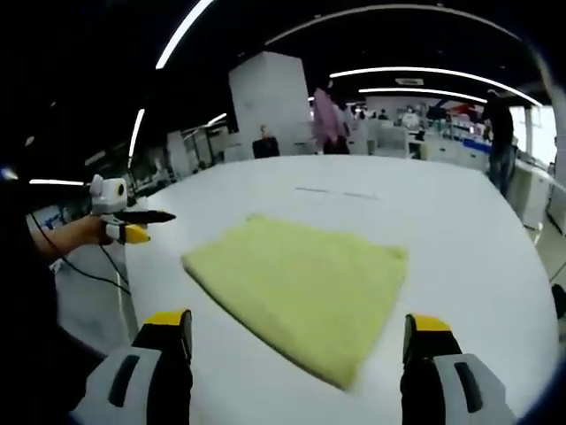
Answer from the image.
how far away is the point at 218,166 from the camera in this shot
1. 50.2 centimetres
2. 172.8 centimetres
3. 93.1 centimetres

2.

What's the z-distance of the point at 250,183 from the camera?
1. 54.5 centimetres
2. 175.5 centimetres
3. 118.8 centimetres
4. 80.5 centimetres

4.

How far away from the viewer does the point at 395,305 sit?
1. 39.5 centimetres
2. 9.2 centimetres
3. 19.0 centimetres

3.

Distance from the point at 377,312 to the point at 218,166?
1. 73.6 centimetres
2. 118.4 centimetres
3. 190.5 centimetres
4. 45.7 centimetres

3.

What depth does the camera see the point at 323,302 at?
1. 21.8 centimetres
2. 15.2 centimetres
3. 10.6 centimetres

1.

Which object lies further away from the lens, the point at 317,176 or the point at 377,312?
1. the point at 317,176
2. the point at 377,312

1.

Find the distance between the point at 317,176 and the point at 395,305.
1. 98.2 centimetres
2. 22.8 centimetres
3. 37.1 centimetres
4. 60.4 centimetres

4.

